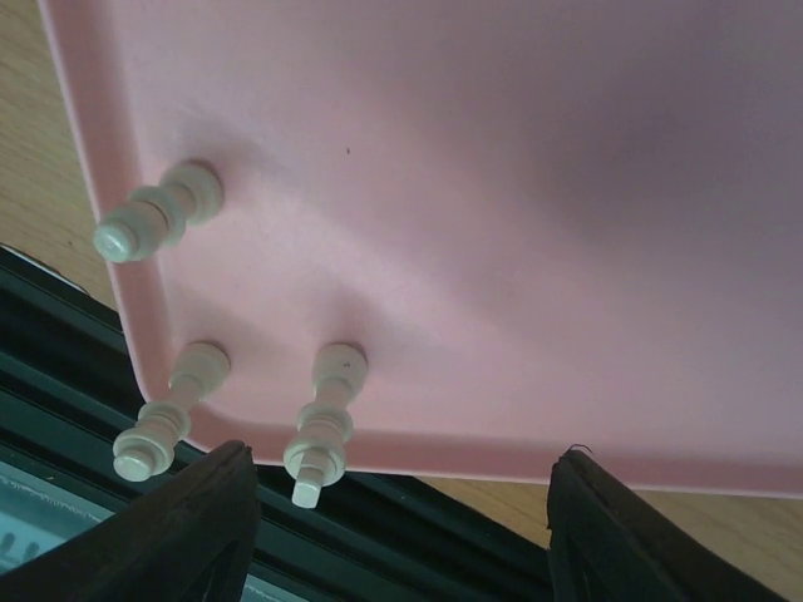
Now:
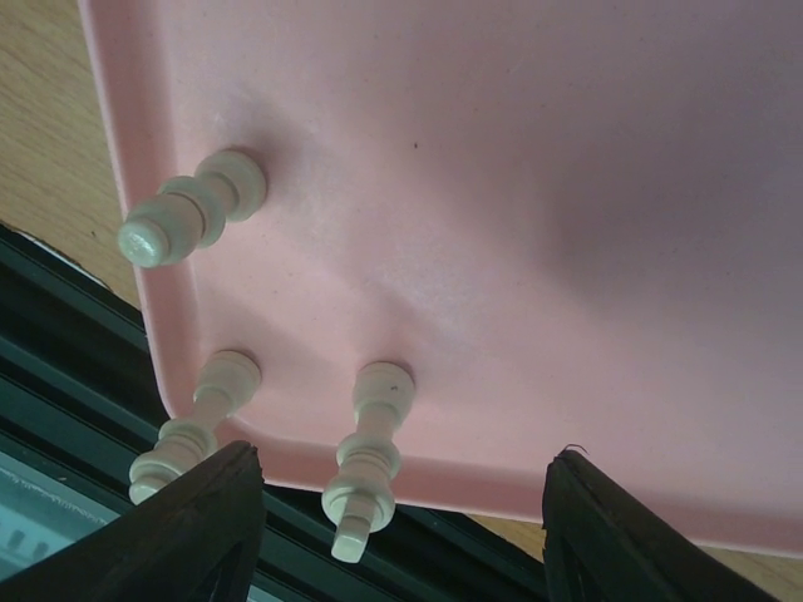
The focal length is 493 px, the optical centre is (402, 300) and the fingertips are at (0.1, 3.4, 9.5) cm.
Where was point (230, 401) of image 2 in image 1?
[202, 387]
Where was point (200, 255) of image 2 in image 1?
[166, 256]
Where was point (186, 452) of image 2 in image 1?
[164, 429]
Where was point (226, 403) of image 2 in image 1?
[198, 388]
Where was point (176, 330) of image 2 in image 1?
[149, 325]
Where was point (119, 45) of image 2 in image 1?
[86, 77]
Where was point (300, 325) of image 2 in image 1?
[261, 315]
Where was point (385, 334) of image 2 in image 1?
[337, 318]
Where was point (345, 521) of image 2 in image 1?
[302, 471]
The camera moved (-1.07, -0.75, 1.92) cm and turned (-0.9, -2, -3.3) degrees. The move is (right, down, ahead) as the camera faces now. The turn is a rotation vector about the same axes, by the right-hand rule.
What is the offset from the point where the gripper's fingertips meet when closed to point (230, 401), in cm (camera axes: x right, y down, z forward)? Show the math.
Same point in image 1: (202, 387)
Lens distortion: small
With the camera's turn undone = (202, 387) rotated by (0.9, 2, 3.3) degrees = (218, 367)
Disparity in y = 367 - 401 = -34 px
Pixels from centre = 367 - 300 = 67 px
Depth = (focal length · move down - pixels from centre · move ahead) / disparity = (493 · (-0.75) - 67 · 1.92) / (-34) = (-369.75 - 128.64) / (-34) = -498.39 / (-34) = 14.7 cm
Right of the camera = (x - centre x) · depth / focal length = (230 - 402) · 14.7 / 493 = -5.1 cm
Down from the camera = (y - centre y) · depth / focal length = (401 - 300) · 14.7 / 493 = 3.0 cm
From the fingertips = (right, down, depth) - fingertips = (-5.1, 3.0, 14.7) - (0.1, 3.4, 9.5) = (-5.2, -0.4, 5.2) cm
Would the fingertips close on that exact spot? no
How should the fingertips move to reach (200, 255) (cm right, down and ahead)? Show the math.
Same point in image 1: (166, 256)
Lens distortion: small
With the camera's turn undone = (166, 256) rotated by (0.9, 2, 3.3) degrees = (190, 236)
Disparity in y = 236 - 255 = -19 px
Pixels from centre = 236 - 300 = -64 px
Depth = (focal length · move down - pixels from centre · move ahead) / disparity = (493 · (-0.75) - (-64) · 1.92) / (-19) = (-369.75 - (-122.88)) / (-19) = -246.87 / (-19) = 13.0 cm
Right of the camera = (x - centre x) · depth / focal length = (200 - 402) · 13.0 / 493 = -5.3 cm
Down from the camera = (y - centre y) · depth / focal length = (255 - 300) · 13.0 / 493 = -1.2 cm
From the fingertips = (right, down, depth) - fingertips = (-5.3, -1.2, 13.0) - (0.1, 3.4, 9.5) = (-5.4, -4.6, 3.5) cm
Would the fingertips close on that exact spot? no
